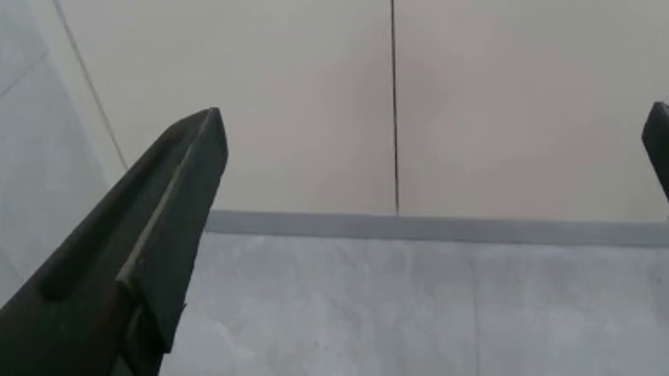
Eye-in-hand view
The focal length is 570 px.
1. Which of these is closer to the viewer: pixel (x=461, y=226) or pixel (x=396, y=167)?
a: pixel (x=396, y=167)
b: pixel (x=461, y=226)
a: pixel (x=396, y=167)
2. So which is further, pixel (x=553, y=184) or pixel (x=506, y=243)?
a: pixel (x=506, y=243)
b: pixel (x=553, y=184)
a: pixel (x=506, y=243)
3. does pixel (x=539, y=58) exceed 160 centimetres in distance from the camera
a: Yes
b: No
b: No
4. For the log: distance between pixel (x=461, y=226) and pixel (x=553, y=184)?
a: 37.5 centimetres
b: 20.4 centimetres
b: 20.4 centimetres
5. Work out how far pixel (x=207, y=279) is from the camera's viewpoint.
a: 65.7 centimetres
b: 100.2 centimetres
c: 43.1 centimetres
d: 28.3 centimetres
b: 100.2 centimetres
